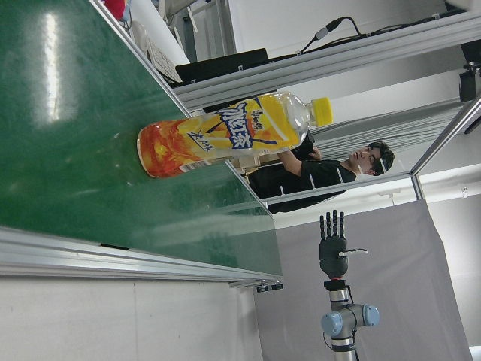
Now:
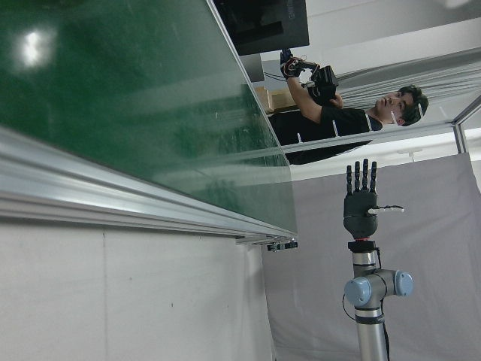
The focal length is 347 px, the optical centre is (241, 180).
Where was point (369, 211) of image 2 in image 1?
[340, 254]
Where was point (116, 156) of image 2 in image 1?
[166, 250]
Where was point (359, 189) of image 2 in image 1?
[331, 236]
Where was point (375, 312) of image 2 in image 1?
[347, 341]
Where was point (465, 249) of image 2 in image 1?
[429, 283]
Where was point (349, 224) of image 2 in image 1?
[325, 266]
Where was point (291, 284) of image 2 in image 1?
[281, 322]
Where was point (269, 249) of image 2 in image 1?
[258, 291]
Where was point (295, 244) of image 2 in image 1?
[281, 286]
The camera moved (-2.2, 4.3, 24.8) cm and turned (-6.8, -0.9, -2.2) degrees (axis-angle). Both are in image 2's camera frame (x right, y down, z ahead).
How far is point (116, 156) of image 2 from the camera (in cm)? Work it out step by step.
In image 1: (166, 250)
Lens distortion: small
Without the rotation = (166, 250) rotated by (6.8, 0.9, 2.2) degrees = (171, 205)
Shift in x = 171 - 116 = 55 px
Pixels from centre = 171 - 241 = -70 px
Depth = (focal length · move right - pixels from centre · move ahead) / shift = (347 · (-2.2) - (-70) · 24.8) / 55 = (-763.4 - (-1736)) / 55 = 972.6 / 55 = 17.7 cm
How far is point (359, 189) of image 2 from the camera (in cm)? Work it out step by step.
In image 1: (331, 236)
Lens distortion: small
Without the rotation = (331, 236) rotated by (6.8, 0.9, 2.2) degrees = (334, 198)
Shift in x = 334 - 359 = -25 px
Pixels from centre = 334 - 241 = 93 px
Depth = (focal length · move right - pixels from centre · move ahead) / shift = (347 · (-2.2) - 93 · 24.8) / (-25) = (-763.4 - 2306.4) / (-25) = -3069.8 / (-25) = 122.8 cm
